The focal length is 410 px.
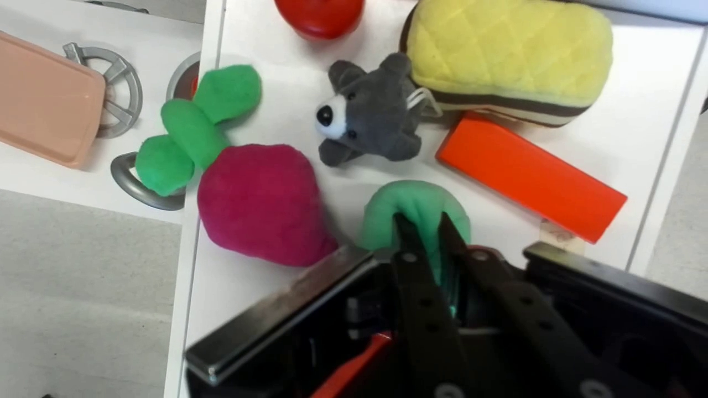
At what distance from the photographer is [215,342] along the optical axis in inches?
3.52

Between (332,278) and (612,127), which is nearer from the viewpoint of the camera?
(332,278)

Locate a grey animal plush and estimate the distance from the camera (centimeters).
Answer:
(375, 113), 16.7 centimeters

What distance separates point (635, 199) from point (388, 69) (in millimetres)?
153

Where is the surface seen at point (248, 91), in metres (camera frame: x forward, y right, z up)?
(0.213, -0.055, 0.057)

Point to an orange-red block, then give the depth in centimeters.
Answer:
[531, 176], 20.4 centimeters

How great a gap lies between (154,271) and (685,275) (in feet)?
4.741

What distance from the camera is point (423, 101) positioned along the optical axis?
17.1 cm

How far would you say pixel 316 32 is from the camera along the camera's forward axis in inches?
6.83

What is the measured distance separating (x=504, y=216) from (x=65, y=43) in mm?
664

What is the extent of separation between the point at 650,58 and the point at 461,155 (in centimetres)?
10.7

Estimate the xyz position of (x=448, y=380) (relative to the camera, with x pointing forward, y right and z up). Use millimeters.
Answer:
(73, 17, -33)

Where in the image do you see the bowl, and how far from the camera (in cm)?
[354, 362], 11.7 cm

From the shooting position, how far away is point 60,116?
0.593m

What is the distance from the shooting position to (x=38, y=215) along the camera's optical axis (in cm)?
114.8

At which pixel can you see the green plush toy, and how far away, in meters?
(414, 193), 0.181 meters

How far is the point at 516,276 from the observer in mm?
125

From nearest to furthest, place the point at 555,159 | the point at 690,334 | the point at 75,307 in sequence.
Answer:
the point at 690,334
the point at 555,159
the point at 75,307

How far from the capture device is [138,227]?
113.6cm

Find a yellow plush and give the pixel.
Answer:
(509, 52)

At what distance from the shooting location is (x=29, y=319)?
120.6 cm

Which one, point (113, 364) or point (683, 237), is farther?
point (113, 364)
